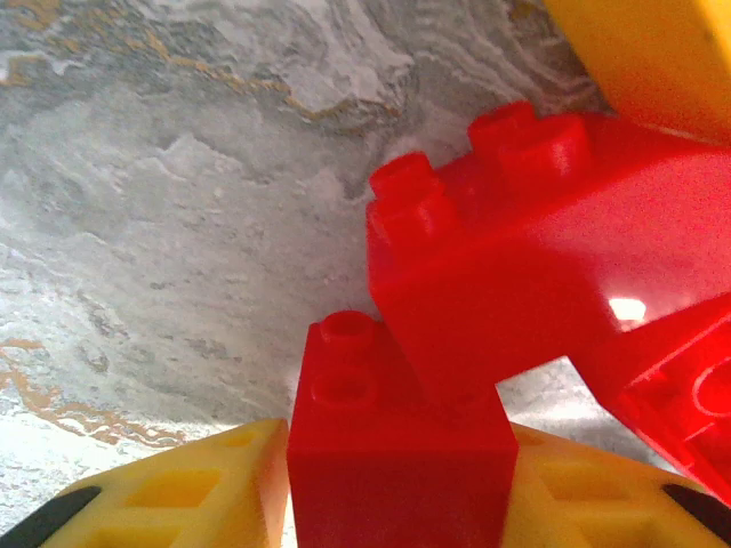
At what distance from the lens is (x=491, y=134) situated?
60 millimetres

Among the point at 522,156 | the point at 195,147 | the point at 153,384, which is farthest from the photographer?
the point at 153,384

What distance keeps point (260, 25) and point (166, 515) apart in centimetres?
6.9

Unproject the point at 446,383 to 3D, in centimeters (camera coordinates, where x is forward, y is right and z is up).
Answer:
(5.4, 0.9, -1.3)

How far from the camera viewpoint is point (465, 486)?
62 millimetres

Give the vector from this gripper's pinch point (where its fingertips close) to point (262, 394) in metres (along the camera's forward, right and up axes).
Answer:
(0.002, -0.024, 0.010)

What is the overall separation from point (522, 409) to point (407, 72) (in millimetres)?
73

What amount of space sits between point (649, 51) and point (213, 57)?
0.188 ft

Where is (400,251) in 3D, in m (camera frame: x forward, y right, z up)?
(0.051, 0.003, 0.003)

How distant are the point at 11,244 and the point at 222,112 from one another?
4.6 centimetres

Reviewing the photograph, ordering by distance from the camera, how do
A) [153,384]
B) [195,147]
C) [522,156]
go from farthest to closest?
[153,384], [195,147], [522,156]

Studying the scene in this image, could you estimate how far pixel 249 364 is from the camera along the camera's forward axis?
0.09 m

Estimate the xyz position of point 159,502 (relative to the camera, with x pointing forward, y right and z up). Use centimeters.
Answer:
(6.8, -3.2, -3.5)

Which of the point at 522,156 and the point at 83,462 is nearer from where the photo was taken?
the point at 522,156

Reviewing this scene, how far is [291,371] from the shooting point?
0.304 feet

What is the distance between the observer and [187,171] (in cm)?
7.4

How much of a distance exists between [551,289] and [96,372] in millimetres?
90

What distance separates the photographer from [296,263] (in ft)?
0.27

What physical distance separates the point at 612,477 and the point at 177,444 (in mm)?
88

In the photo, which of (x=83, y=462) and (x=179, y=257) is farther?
(x=83, y=462)

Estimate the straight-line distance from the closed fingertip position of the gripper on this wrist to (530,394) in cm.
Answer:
3.5

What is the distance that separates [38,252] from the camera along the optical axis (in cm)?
8.0

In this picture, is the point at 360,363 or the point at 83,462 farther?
the point at 83,462

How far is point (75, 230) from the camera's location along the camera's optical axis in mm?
78

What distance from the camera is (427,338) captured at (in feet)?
0.17

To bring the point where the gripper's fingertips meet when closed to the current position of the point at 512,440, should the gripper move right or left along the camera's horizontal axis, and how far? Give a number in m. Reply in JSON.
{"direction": "right", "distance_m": 0.018}
